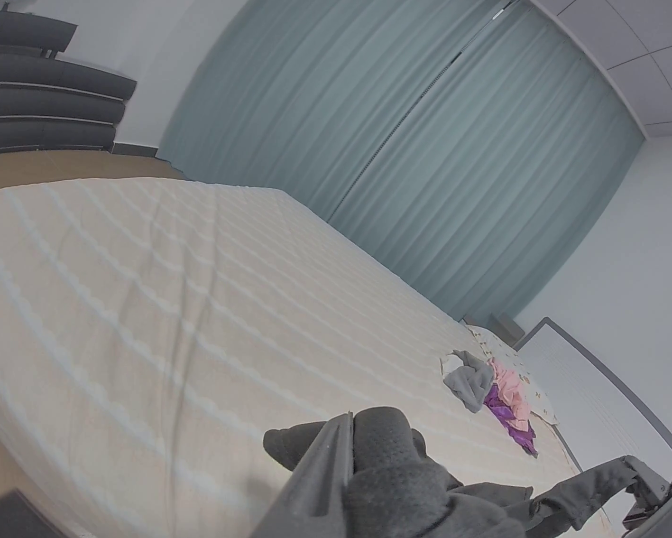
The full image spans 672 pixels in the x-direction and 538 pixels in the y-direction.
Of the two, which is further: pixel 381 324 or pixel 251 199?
pixel 251 199

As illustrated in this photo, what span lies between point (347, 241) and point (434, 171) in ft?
2.657

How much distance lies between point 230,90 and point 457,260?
217.0 centimetres

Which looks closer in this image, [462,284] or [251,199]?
[251,199]

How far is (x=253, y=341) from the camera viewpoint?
0.357 meters

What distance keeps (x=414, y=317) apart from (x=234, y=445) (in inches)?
34.94

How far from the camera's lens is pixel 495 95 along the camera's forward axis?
132.7 centimetres

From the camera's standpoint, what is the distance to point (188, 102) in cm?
169.5

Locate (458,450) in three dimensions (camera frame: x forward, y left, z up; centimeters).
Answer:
(39.0, -25.2, -37.7)

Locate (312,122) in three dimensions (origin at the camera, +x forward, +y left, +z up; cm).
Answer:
(161.0, 17.9, 102.7)

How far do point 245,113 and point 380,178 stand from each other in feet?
3.702

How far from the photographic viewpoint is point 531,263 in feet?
5.220

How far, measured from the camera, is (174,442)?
176mm

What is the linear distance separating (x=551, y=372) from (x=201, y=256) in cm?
179.9

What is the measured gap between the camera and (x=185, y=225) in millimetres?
501

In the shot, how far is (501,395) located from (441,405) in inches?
12.88

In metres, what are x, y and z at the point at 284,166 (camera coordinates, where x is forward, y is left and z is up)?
(1.723, 0.375, 0.740)

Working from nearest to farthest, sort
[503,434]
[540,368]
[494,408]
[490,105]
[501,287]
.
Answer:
[503,434] → [494,408] → [540,368] → [490,105] → [501,287]

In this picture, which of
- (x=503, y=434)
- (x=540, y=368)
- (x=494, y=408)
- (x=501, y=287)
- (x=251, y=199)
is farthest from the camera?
(x=501, y=287)

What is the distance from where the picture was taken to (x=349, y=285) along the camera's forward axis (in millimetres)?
818

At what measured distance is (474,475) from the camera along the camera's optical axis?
0.342 meters

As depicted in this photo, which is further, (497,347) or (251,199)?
(497,347)

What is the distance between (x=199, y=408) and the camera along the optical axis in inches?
8.70
